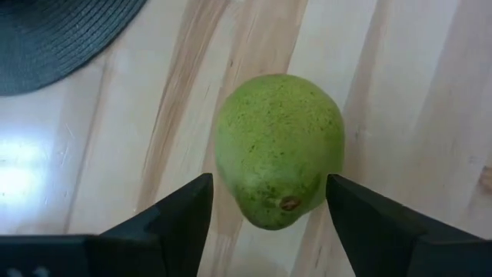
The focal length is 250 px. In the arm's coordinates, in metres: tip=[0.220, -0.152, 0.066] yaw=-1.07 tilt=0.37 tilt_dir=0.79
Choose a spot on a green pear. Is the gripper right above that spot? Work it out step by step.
Green pear: at (279, 150)
Going straight down, the gripper lands at: (271, 184)
Gap right in the image ≈ 0.004 m
Gap up in the image ≈ 0.015 m
Image right, in the arm's axes = (cos(yaw), sin(yaw)) = (cos(-1.07), sin(-1.07)) = (0.480, -0.877)
Image up, in the arm's axes = (-sin(yaw), cos(yaw)) = (0.877, 0.480)
Move = gap right · image right + gap up · image up = 0.004 · (0.480, -0.877) + 0.015 · (0.877, 0.480) = (0.015, 0.004) m
Goal = tip + move = (0.220, -0.152) + (0.015, 0.004) = (0.235, -0.148) m
Length of the move = √(0.015² + 0.004²) = 0.016 m
Lined up (within 0.02 m)? 0.016 < 0.02, so yes
